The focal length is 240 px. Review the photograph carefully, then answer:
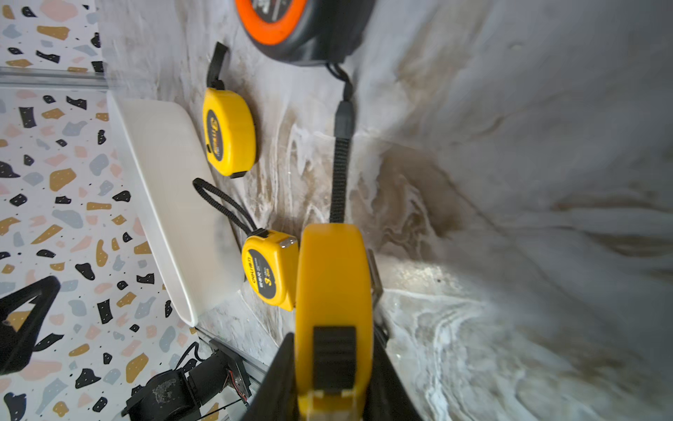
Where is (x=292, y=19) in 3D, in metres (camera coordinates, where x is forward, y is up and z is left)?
(0.083, 0.062, 0.014)

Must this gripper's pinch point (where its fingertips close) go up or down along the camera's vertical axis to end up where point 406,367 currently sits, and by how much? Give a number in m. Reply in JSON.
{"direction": "down", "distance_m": 0.036}

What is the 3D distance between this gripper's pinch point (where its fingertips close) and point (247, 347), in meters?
0.338

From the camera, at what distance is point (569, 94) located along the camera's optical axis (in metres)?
0.066

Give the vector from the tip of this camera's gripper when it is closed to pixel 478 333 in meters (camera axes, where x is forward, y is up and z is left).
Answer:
(0.007, 0.000, -0.063)

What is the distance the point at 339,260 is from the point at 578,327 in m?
0.082

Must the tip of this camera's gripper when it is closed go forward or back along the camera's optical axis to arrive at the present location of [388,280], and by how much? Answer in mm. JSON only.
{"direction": "forward", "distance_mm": 34}

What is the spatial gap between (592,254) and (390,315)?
0.091 metres

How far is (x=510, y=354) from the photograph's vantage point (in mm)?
95

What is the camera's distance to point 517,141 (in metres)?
0.076

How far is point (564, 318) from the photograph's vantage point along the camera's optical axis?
80 millimetres

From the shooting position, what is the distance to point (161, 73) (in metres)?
0.310

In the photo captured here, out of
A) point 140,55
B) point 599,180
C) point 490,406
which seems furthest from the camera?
point 140,55

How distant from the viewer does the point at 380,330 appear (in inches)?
5.68

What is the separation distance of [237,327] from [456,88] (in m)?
0.411

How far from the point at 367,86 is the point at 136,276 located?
0.829 m

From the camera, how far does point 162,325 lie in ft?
2.229

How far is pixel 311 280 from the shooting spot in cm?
6.8

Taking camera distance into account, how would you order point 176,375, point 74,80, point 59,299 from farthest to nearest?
point 74,80
point 59,299
point 176,375

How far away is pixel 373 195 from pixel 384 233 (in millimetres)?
20

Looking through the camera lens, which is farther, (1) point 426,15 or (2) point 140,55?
(2) point 140,55

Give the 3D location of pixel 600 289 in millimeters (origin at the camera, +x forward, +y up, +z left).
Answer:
(72, -23, -82)

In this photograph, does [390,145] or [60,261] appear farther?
[60,261]

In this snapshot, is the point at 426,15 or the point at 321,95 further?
the point at 321,95

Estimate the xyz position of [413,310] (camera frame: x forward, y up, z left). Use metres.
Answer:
(0.123, -0.049, -0.043)

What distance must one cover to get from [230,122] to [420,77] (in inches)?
4.83

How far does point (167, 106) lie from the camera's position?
0.825ft
